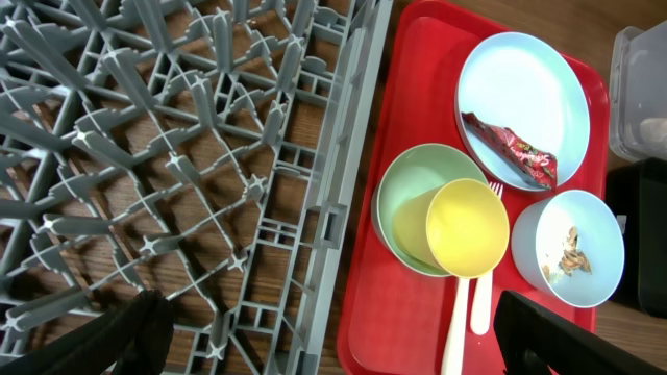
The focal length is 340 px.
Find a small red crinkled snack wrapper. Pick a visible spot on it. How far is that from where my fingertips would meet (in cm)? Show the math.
Where the fingertips would meet: at (330, 308), depth ≈ 9.5 cm
Small red crinkled snack wrapper: at (536, 161), depth ≈ 37.5 cm
Ahead = object depth - fingertip depth = 37.5 - 9.5 = 28.0 cm
Right of the fingertips ≈ 22.6 cm
Down from the fingertips ≈ -6.3 cm
Total distance = sqrt(ahead^2 + right^2 + down^2) = sqrt(28.0^2 + 22.6^2 + (-6.3)^2) = 36.5 cm
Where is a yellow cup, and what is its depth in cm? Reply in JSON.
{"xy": [450, 222], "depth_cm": 32.2}
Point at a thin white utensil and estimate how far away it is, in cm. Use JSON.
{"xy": [480, 314], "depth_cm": 34.6}
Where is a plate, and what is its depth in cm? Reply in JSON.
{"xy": [519, 90], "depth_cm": 40.3}
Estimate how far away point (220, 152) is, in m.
0.30
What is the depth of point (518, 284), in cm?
37.2
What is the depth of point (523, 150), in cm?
37.4
